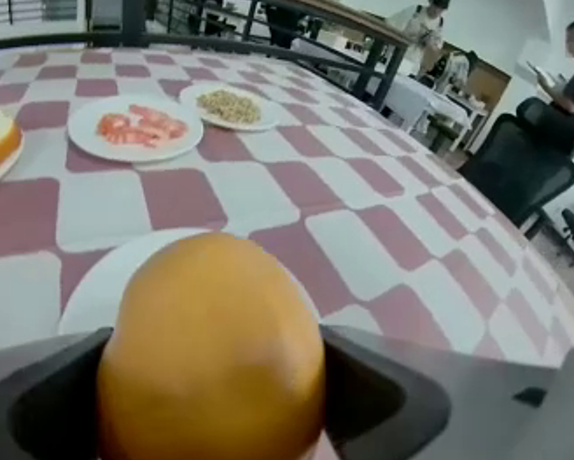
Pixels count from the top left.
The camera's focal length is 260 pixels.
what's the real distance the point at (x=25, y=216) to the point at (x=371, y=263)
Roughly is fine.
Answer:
298 millimetres
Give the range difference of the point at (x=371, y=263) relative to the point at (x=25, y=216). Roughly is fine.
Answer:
117 millimetres
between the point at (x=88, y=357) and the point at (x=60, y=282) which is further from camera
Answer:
The point at (x=60, y=282)
